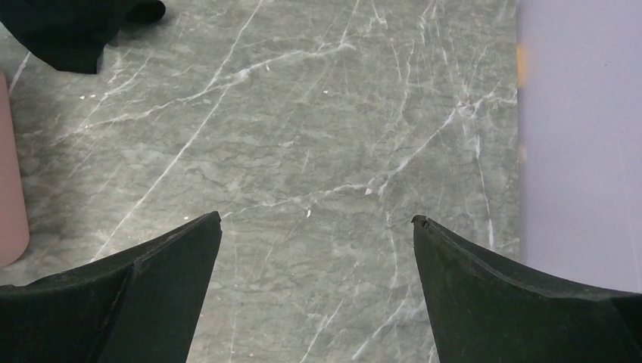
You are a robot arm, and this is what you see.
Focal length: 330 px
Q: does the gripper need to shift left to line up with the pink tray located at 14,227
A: yes
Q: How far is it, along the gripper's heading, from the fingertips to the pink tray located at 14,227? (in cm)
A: 7.7
